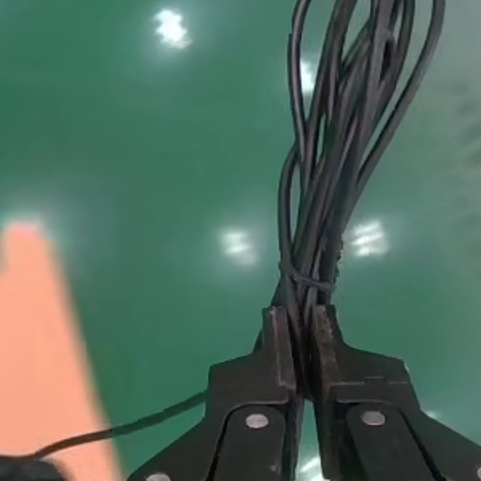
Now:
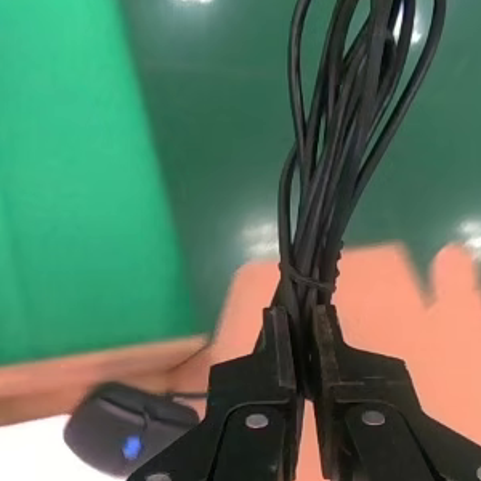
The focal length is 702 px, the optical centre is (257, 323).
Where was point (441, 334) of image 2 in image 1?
[15, 309]
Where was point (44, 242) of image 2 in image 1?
out of view
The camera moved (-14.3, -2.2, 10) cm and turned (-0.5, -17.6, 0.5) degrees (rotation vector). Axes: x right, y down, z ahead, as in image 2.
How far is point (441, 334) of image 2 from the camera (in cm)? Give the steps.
In image 1: (15, 309)
Lens distortion: small
With the camera's turn undone = (15, 309) rotated by (0.5, 17.6, -0.5) degrees = (239, 305)
Shift in x = 239 − 441 = -202 px
Pixels from centre = 239 − 257 = -18 px
Depth = (focal length × move right − pixels from centre × move ahead) ÷ shift = (702 × (-14.3) − (-18) × 10) ÷ (-202) = (-10038.6 − (-180)) ÷ (-202) = -9858.6 ÷ (-202) = 48.8 cm
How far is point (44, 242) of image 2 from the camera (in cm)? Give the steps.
In image 1: out of view, so can't triangulate
Estimated depth ≈ 45.5 cm
